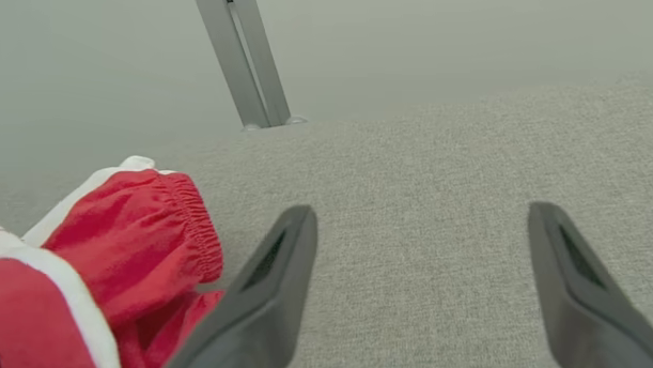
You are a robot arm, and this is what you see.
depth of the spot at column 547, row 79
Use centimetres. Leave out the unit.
72.7

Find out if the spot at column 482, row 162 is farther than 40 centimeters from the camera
No

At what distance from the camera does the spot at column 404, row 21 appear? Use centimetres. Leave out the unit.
70.9

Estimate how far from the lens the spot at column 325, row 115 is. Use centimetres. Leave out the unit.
79.5

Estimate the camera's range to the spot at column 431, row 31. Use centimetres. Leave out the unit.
71.1

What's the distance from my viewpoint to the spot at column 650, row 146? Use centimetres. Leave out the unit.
30.9

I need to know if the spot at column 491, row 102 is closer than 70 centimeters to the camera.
Yes

